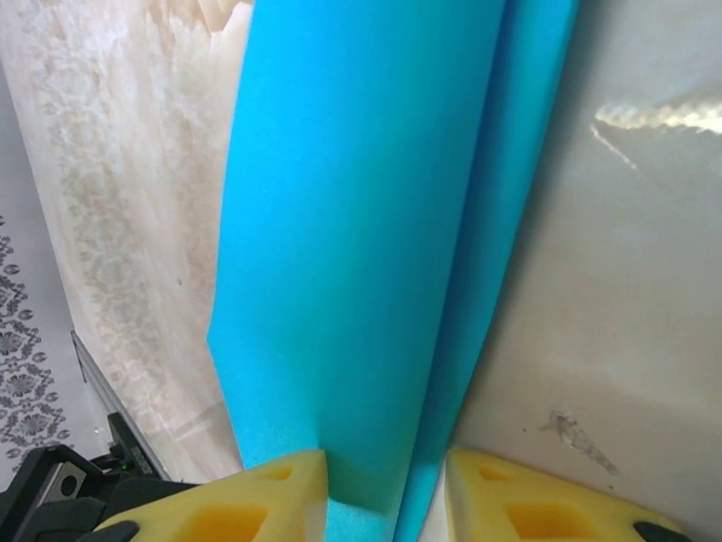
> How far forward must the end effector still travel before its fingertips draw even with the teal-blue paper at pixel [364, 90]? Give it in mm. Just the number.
9
